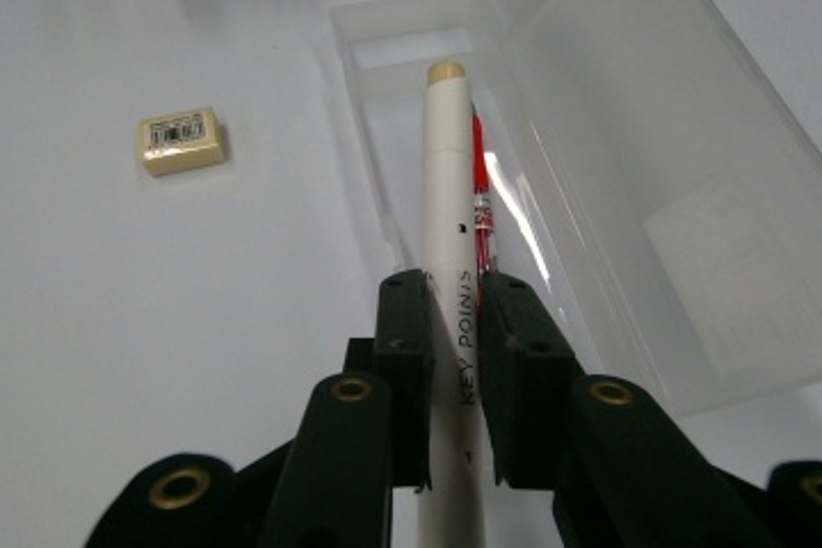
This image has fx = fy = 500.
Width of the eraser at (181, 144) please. 2.4 cm.
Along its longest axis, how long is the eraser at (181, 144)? 3.5 cm.
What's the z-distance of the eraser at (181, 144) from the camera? 20.9 cm.
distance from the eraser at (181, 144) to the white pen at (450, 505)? 18.7 cm.
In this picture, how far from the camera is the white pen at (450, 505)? 8.1 cm.
